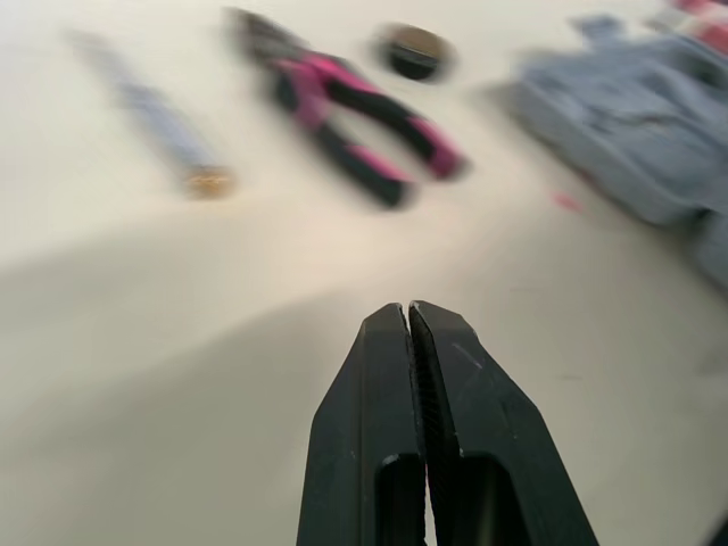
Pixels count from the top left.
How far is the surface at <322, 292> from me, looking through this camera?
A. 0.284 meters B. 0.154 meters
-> B.
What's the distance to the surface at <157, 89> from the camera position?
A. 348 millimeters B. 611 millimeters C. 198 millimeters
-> C.
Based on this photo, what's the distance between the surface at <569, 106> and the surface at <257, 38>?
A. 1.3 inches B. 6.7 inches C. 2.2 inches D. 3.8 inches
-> B.
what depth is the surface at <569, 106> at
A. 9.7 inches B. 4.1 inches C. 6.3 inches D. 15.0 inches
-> A.
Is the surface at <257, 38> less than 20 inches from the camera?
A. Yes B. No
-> A.
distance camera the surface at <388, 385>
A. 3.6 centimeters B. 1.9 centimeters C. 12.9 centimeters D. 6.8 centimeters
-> D.
